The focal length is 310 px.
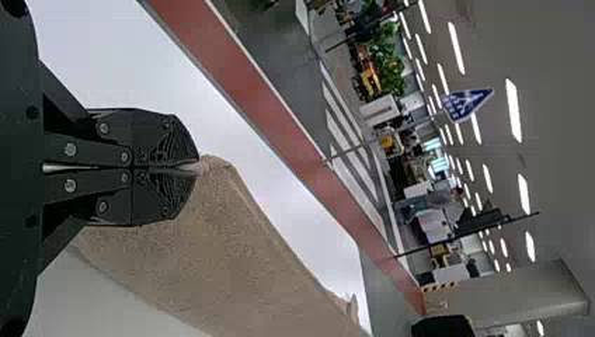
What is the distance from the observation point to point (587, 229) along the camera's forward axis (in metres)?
4.331

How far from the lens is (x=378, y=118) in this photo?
790.7 centimetres

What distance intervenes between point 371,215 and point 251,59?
326.9cm

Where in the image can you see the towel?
(232, 260)

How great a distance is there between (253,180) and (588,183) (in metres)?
4.938

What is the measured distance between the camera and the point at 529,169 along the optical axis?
5326mm

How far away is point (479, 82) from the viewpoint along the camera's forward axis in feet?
19.597

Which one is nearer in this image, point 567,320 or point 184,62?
point 184,62

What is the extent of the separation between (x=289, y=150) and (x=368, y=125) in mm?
5679

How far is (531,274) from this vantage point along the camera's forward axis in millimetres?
5816

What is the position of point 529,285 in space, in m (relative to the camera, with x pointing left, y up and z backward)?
(-4.401, -2.248, -5.701)

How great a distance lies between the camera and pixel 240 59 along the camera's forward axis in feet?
9.380

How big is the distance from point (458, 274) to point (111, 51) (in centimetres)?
828.5

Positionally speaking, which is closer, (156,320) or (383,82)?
(156,320)

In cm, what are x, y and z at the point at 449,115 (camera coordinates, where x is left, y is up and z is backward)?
(-162.6, 55.0, -323.3)

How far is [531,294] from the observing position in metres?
5.606

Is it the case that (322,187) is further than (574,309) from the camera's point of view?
No

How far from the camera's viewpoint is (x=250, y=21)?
11.573ft
